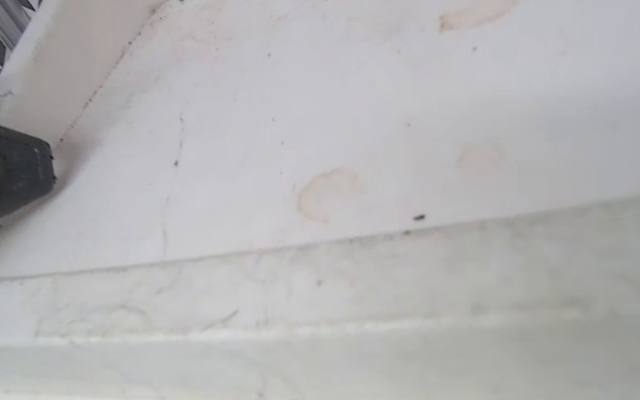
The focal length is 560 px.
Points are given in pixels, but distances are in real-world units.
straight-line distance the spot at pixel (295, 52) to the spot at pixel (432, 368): 108 mm
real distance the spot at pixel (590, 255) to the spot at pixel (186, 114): 127 mm
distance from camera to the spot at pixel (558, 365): 83 mm
